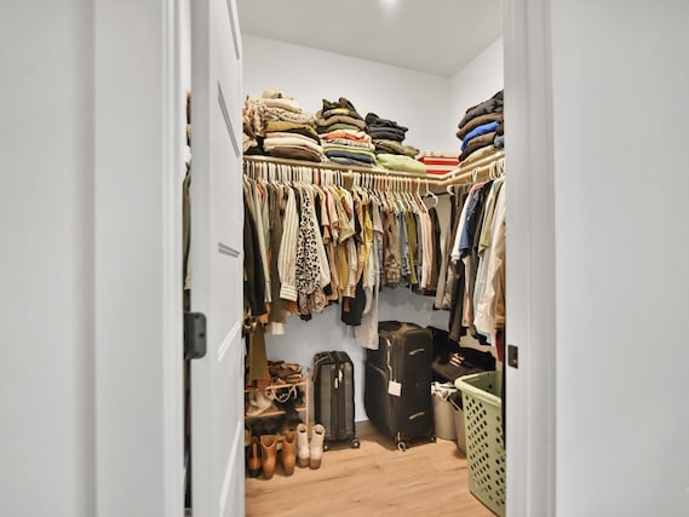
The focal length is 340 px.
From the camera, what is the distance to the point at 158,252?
0.50 m

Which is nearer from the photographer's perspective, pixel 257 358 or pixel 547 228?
pixel 547 228

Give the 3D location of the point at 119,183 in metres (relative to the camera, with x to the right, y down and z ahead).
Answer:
(-0.31, -0.10, 0.48)

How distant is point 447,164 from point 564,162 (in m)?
1.97

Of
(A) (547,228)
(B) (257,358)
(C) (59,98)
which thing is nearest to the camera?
(C) (59,98)

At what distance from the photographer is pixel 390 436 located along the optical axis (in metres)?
2.32

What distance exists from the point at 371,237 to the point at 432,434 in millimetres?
1426

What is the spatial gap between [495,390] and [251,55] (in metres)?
2.76

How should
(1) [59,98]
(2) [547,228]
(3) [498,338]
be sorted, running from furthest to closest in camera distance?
(3) [498,338], (2) [547,228], (1) [59,98]

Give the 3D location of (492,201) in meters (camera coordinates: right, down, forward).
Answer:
(0.77, -0.30, 1.73)

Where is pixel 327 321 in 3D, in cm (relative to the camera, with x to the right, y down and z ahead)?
(-12, 48, 261)

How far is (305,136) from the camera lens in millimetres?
2249

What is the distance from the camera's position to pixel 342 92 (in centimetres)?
265

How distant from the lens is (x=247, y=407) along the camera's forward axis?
2.08 m

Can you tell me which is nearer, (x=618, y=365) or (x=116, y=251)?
(x=116, y=251)

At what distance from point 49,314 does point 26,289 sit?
0.04 m

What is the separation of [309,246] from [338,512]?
1394 mm

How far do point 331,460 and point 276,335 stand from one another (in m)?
0.89

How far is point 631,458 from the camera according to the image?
0.83 m

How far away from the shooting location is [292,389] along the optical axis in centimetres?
226

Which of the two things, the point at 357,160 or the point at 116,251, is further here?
the point at 357,160

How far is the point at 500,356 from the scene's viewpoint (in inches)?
69.3

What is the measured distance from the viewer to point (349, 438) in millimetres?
2317
